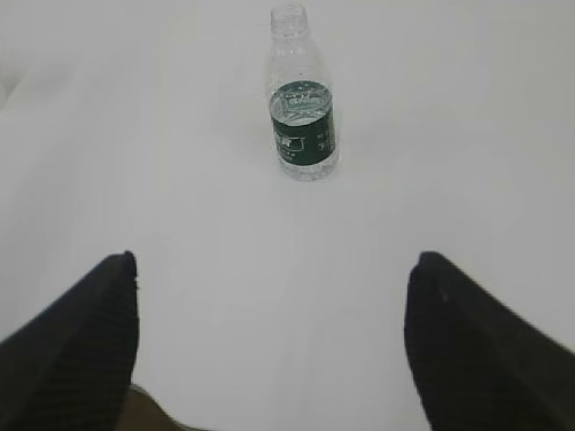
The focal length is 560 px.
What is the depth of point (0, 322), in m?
0.475
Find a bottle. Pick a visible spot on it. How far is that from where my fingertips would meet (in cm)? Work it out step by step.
Where the fingertips would meet: at (268, 271), depth ≈ 12.1 cm
Bottle: at (300, 85), depth ≈ 47.7 cm
Ahead = object depth - fingertip depth = 47.7 - 12.1 = 35.6 cm
Right of the fingertips ≈ 2.4 cm
Down from the fingertips ≈ -8.3 cm
Straight-line distance = √(ahead² + right² + down²) = √(35.6² + 2.4² + (-8.3)²) = 36.6 cm
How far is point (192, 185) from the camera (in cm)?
56.0
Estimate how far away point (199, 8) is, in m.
0.775
